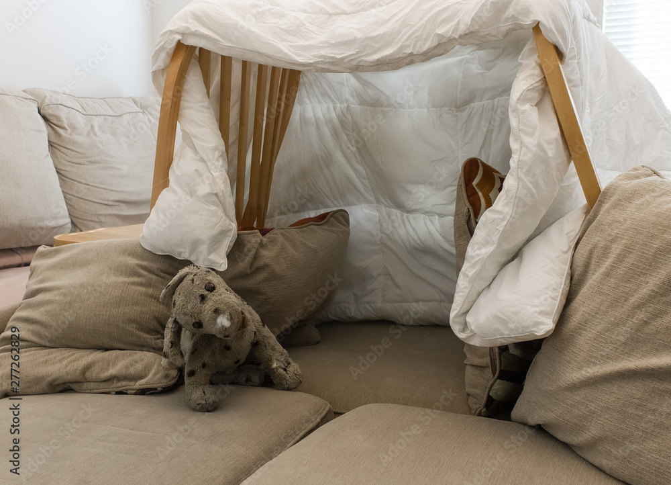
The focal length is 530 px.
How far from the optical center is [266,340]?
120 cm

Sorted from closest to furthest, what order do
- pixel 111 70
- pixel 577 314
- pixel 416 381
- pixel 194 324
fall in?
pixel 577 314, pixel 194 324, pixel 416 381, pixel 111 70

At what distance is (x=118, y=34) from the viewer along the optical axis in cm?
259

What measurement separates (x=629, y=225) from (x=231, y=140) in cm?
103

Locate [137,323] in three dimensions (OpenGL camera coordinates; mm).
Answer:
(-439, -179, -1168)

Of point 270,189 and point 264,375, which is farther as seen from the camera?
point 270,189

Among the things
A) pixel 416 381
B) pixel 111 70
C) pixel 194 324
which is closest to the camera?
pixel 194 324

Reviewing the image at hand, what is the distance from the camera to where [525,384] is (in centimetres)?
97

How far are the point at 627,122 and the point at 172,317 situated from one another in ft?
4.18

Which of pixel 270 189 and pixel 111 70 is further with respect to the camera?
pixel 111 70

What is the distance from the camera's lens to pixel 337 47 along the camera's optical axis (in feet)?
3.73

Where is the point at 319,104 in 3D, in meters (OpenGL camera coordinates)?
(-0.05, 0.43, -1.63)

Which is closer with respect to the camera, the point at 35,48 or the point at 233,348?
the point at 233,348

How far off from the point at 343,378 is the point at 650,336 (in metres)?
0.69

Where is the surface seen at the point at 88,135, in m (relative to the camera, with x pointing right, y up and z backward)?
(-0.97, 0.42, -2.07)

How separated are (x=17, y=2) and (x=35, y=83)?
0.31 m

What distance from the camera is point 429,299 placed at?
5.08 feet

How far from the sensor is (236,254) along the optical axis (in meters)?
1.29

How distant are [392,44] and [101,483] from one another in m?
0.95

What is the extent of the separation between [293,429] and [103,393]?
1.40ft

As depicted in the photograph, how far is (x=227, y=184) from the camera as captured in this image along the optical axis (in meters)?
1.22

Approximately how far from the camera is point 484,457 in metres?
0.88

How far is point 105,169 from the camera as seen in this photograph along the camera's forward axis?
2.10 meters
